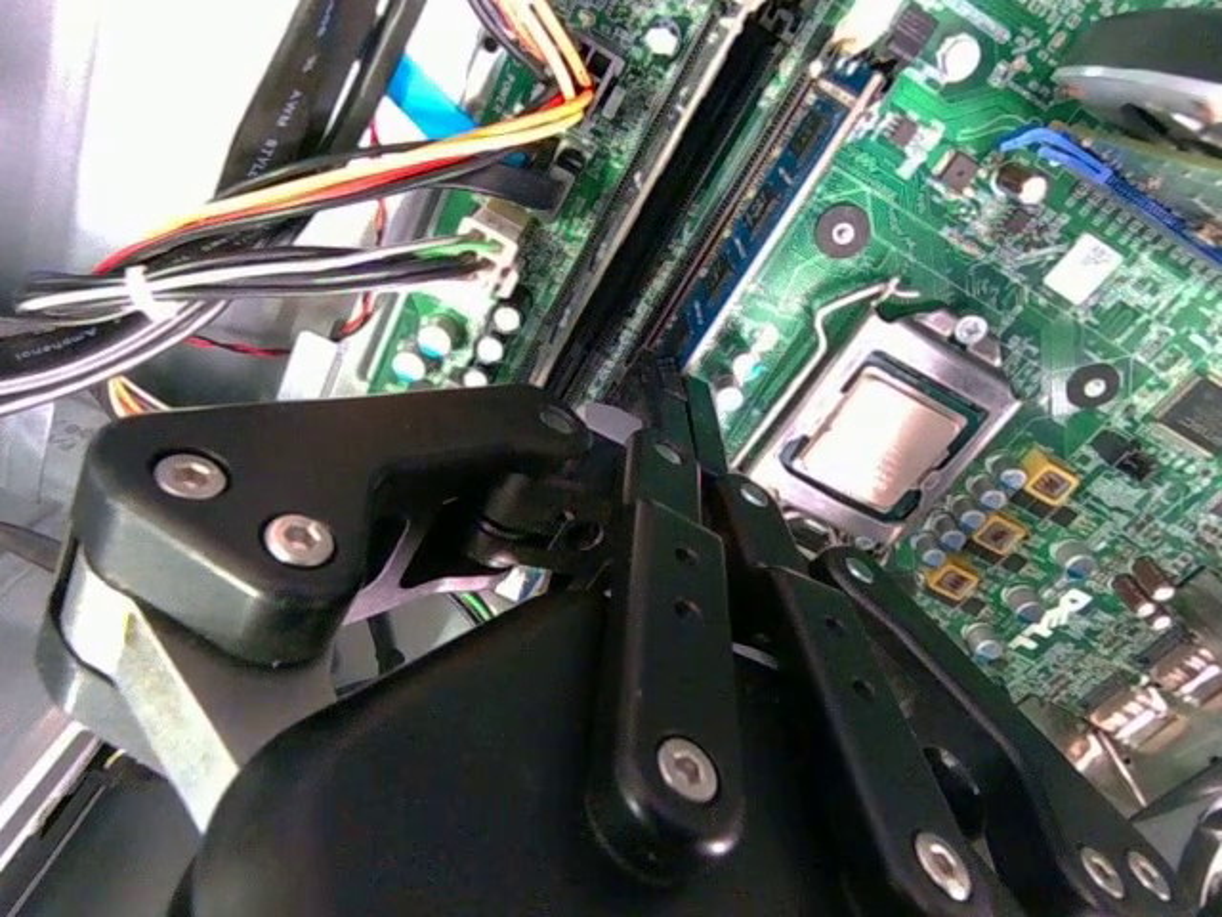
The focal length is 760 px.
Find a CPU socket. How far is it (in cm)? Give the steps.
Location: (867, 447)
Opposite edges: (806, 514), (958, 348)
Span in pixels = √((958 - 806)² + (514 - 348)²) = 225 px
Physical span ≈ 5.6 cm
Depth = focal length · physical span / span in pixels = 760 · 5.6 / 225 = 18.9 cm
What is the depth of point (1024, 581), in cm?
21.4
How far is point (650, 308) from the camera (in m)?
0.18
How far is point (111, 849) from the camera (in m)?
0.20
